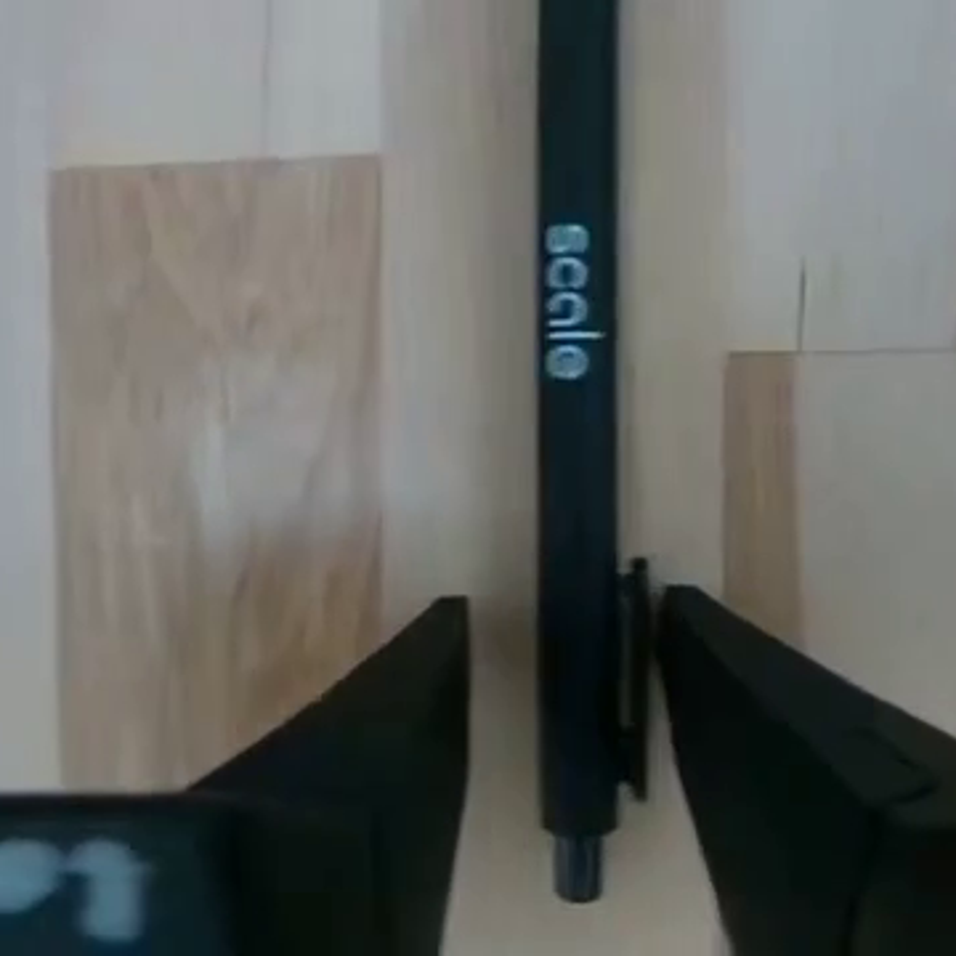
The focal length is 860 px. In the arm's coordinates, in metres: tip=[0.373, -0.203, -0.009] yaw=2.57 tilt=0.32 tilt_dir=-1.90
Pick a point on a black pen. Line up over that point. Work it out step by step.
Black pen: at (580, 402)
Going straight down, the gripper lands at: (575, 635)
Error right in the picture ≈ 0.000 m
Error up in the picture ≈ 0.029 m
Picture right, in the arm's axes = (cos(yaw), sin(yaw)) = (cos(2.57), sin(2.57)) = (-0.841, 0.541)
Picture up, in the arm's axes = (-sin(yaw), cos(yaw)) = (-0.541, -0.841)
Move = error right × picture right + error up × picture up = 0.000 × (-0.841, 0.541) + 0.029 × (-0.541, -0.841) = (-0.016, -0.024) m
Target = tip + move = (0.373, -0.203) + (-0.016, -0.024) = (0.357, -0.227) m
Length of the move = √((-0.016)² + (-0.024)²) = 0.029 m
Lined up to begin with (within 0.02 m)? 0.029 ≥ 0.02, so no
